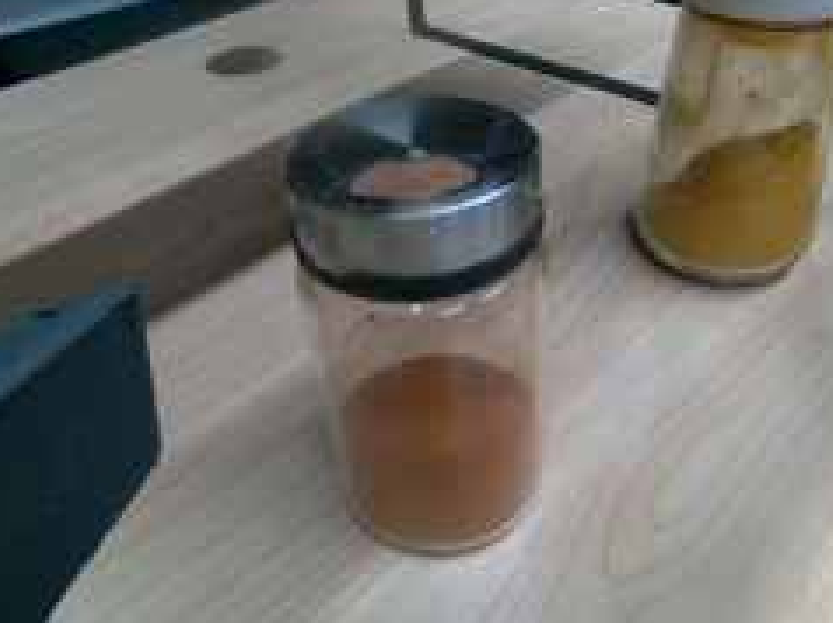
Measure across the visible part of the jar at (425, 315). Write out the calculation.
Real size ≈ 11.9 cm
Edges: (406, 100), (447, 550)
Size in the image = √((447 - 406)² + (550 - 100)²) = 452 px
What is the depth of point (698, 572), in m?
0.20
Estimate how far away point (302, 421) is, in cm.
25.1
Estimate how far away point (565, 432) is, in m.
0.24
